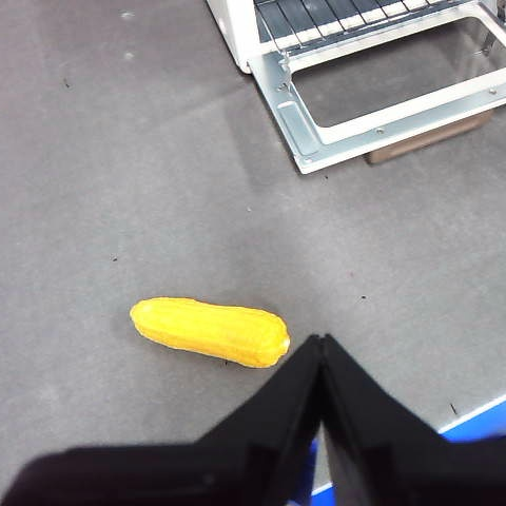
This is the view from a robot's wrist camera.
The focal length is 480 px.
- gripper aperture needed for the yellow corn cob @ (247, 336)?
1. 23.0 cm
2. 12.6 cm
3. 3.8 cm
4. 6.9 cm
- 3. 3.8 cm
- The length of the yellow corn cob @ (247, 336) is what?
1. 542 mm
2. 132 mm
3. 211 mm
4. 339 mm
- 2. 132 mm
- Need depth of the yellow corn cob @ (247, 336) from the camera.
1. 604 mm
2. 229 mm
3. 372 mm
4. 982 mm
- 3. 372 mm
